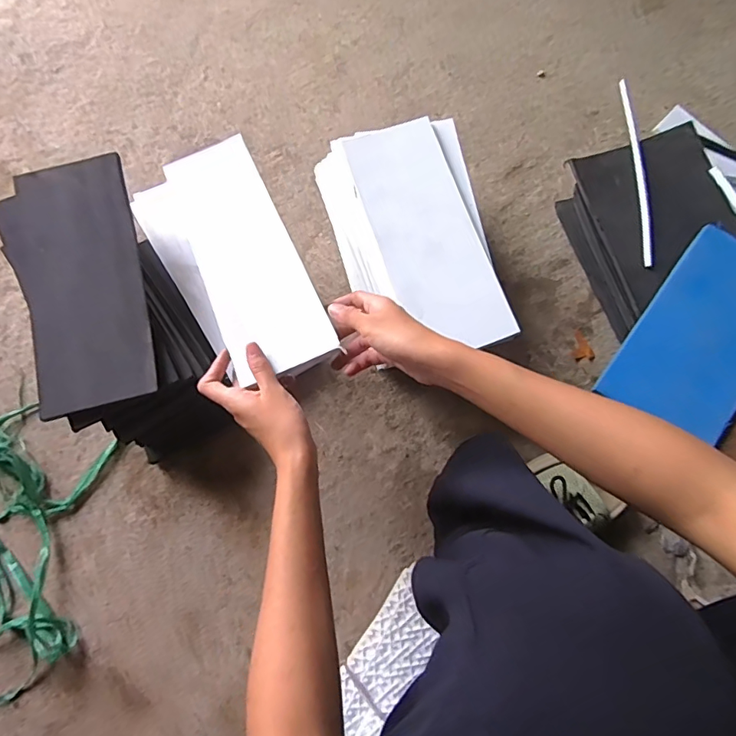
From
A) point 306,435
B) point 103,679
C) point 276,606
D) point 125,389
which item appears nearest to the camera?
point 276,606

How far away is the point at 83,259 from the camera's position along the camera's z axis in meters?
0.533

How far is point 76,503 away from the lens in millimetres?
610

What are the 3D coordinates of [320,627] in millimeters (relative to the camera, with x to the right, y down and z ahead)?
(-34, 189, 358)

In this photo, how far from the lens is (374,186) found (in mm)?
566

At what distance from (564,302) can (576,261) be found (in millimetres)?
67

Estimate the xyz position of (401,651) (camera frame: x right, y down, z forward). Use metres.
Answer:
(0.035, 0.294, 0.509)

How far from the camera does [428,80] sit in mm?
775

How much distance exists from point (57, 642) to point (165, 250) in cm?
47.5

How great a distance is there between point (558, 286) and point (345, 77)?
0.464 m

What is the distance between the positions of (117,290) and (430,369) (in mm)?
355

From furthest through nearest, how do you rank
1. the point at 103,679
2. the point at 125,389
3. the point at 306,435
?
the point at 103,679
the point at 125,389
the point at 306,435

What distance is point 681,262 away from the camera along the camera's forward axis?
0.640 metres

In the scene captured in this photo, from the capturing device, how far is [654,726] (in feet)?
0.722

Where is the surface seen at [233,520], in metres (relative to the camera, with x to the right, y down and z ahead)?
(-0.169, 0.191, 0.616)

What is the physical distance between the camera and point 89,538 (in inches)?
23.80

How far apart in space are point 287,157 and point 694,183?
57.9cm

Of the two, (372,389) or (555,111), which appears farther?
(555,111)

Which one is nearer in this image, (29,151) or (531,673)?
(531,673)

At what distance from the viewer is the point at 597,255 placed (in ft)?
2.289

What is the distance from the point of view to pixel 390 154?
57.7 cm

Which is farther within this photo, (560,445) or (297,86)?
(297,86)

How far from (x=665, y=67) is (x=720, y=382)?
562 millimetres
